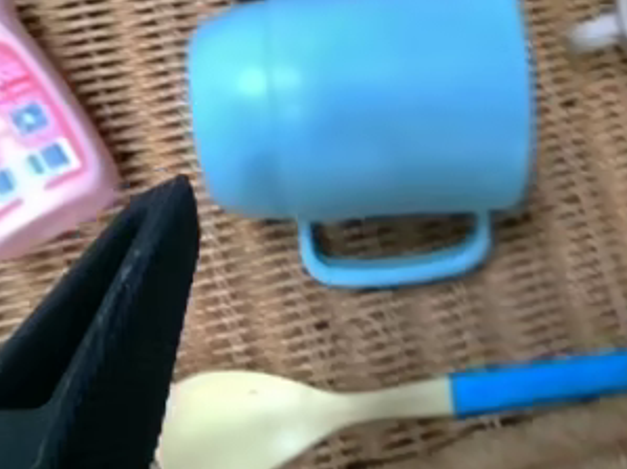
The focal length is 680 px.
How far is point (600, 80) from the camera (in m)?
0.282
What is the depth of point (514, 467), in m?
0.213
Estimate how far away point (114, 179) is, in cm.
23.6
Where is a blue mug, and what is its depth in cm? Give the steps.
Position in the image: (363, 80)
Edges: (199, 154), (533, 116)
Span in the image = √((533 - 199)² + (154 - 116)²) = 336 px
Physical span ≈ 9.8 cm
Distance = focal length · physical span / span in the image = 680 · 9.8 / 336 = 19.8 cm
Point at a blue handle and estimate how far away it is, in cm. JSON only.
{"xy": [493, 390], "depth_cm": 24.1}
